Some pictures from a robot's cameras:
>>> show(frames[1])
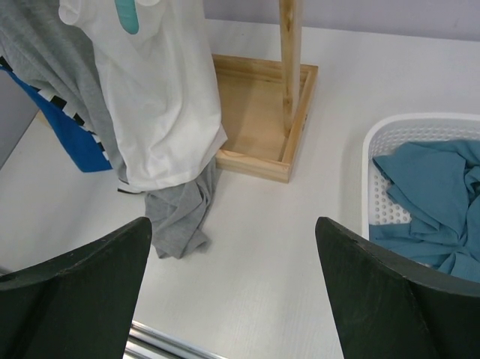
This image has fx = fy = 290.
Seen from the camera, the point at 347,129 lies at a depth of 56.7 cm.
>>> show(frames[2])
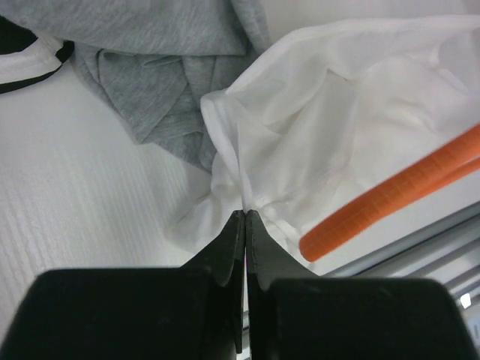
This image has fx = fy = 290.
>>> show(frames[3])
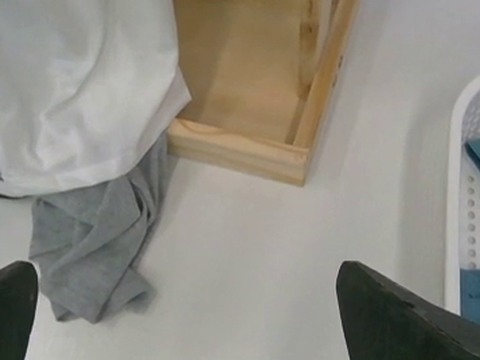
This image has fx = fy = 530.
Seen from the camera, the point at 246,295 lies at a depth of 48.0 cm.
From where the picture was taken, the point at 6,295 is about 11.8 cm away.
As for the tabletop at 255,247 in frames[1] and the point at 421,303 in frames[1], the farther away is the tabletop at 255,247 in frames[1].
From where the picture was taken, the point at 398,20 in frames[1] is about 61.9 cm away.
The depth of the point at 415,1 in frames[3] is 60.0 cm.
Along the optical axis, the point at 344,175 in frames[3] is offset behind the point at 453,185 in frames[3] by 10.8 cm.
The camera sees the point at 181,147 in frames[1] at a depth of 50.2 cm.
